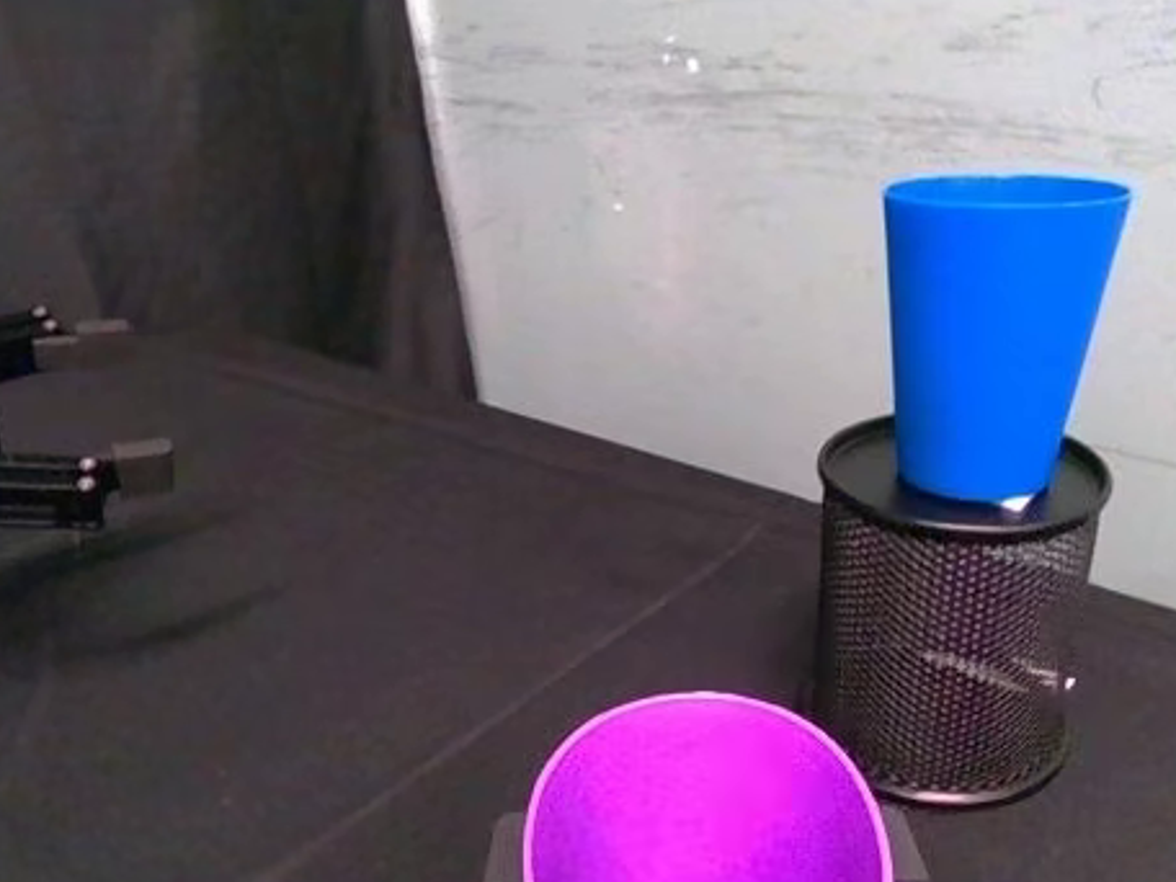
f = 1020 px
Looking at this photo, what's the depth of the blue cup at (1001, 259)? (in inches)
9.8in
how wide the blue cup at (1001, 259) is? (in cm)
5.0cm
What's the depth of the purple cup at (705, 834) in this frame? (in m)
0.171m
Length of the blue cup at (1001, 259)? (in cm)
9.3cm
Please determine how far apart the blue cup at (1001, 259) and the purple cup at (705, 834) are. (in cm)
16.3cm
